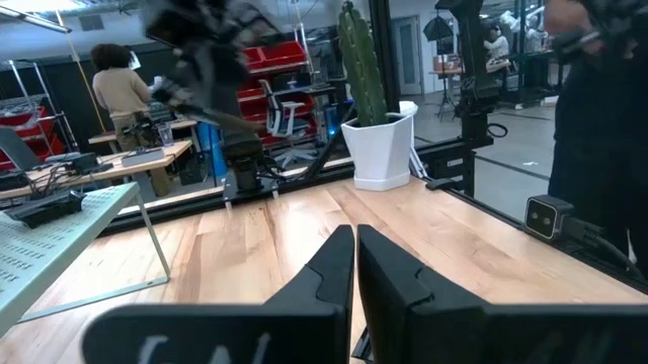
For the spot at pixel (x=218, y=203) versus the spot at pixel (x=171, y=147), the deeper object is the spot at pixel (x=171, y=147).
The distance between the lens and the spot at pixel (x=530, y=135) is 370 centimeters.
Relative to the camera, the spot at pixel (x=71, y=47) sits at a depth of 347 centimeters.
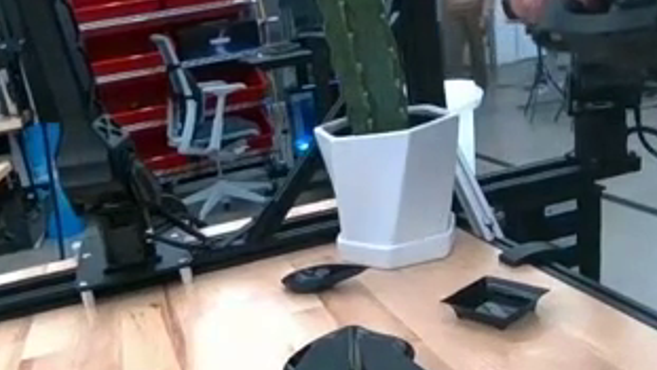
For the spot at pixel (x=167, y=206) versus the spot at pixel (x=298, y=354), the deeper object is the spot at pixel (x=167, y=206).
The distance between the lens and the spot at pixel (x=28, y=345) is 62 centimeters.
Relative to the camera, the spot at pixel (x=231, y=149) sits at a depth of 364 centimeters.
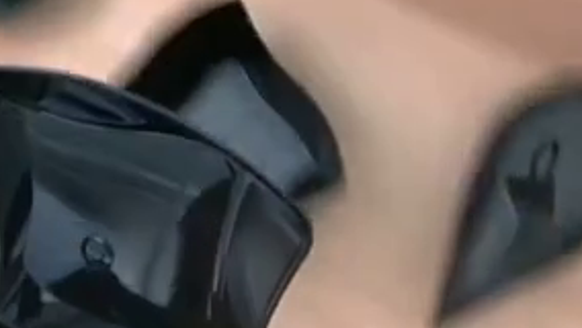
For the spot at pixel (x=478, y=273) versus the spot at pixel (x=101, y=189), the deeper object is the spot at pixel (x=478, y=273).
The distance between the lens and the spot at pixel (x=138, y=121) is 12 centimeters.
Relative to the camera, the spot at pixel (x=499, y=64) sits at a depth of 25 centimeters.
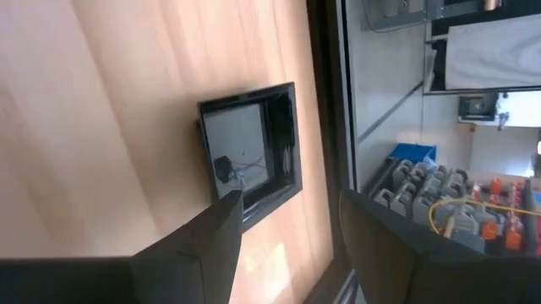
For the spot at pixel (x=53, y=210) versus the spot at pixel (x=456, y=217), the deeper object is the spot at pixel (x=456, y=217).
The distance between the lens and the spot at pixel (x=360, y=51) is 221 centimeters.
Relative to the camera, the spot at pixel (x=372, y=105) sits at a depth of 254 centimeters.
